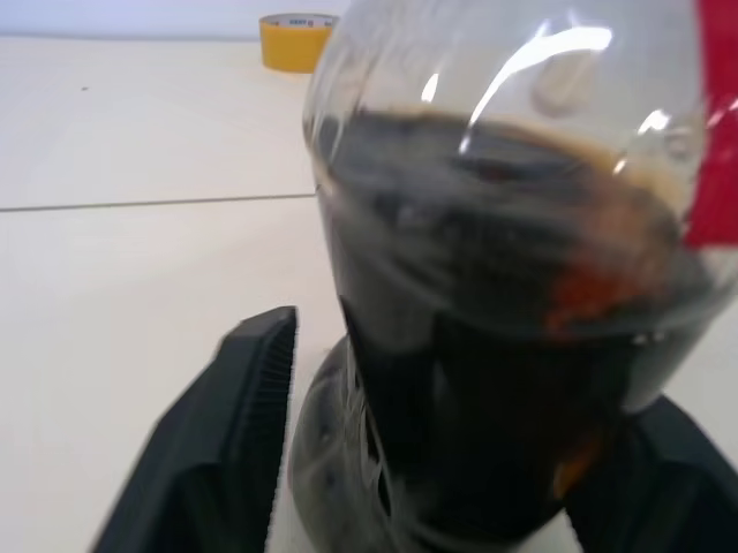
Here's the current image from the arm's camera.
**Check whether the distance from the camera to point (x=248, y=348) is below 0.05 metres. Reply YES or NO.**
NO

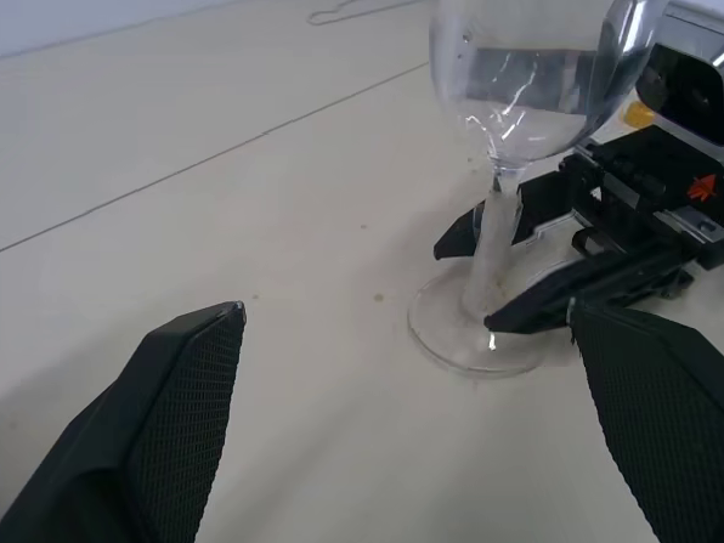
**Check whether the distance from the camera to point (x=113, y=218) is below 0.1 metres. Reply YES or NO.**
NO

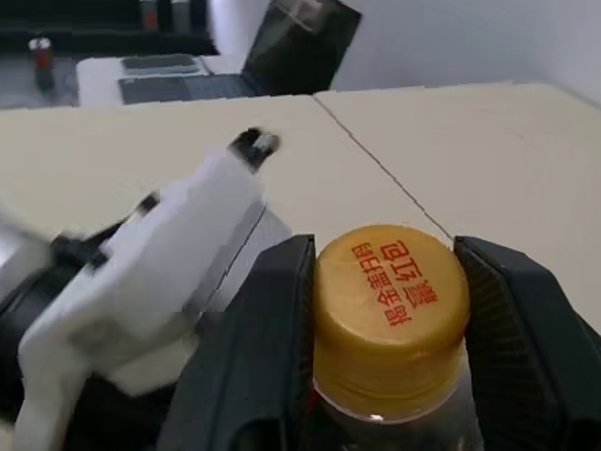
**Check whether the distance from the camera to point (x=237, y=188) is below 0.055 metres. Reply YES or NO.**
NO

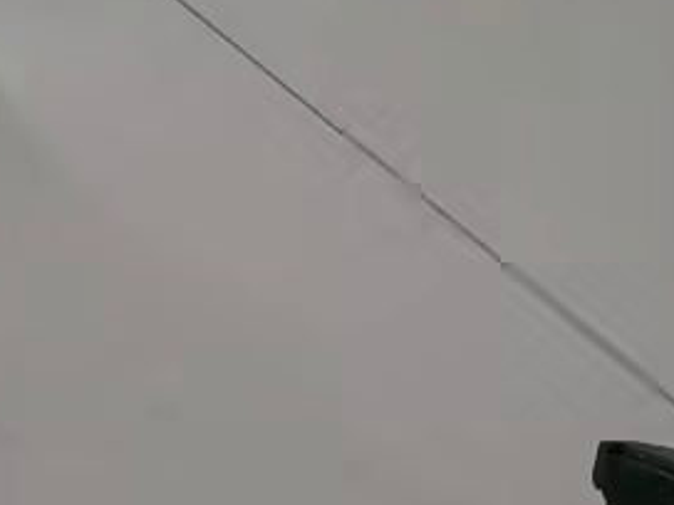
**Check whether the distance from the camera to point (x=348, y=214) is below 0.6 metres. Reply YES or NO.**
YES

